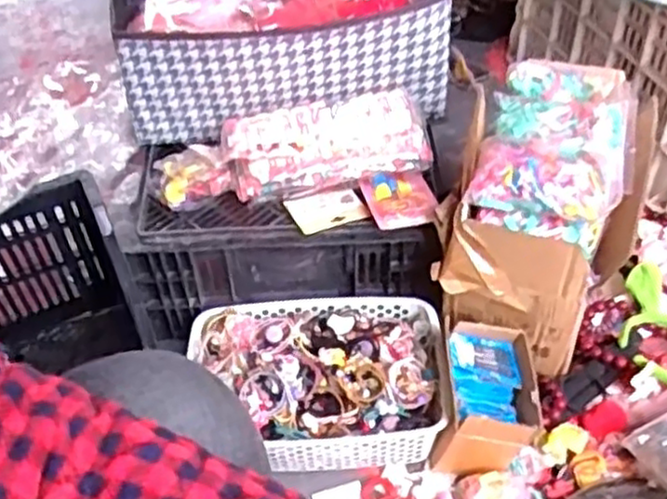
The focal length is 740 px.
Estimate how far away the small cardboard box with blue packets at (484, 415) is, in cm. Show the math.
Opposite edges: (483, 325), (483, 472)
Actual span ≈ 16.7 cm
Span in the image = 472 - 325 = 147 px
Distance from the camera = focal length · actual span / span in the image = 740 · 16.7 / 147 = 84.1 cm
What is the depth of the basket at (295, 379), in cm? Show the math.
Opposite edges: (186, 355), (444, 355)
Actual span ≈ 30.5 cm
Span in the image = 444 - 186 = 258 px
Distance from the camera = focal length · actual span / span in the image = 740 · 30.5 / 258 = 87.5 cm
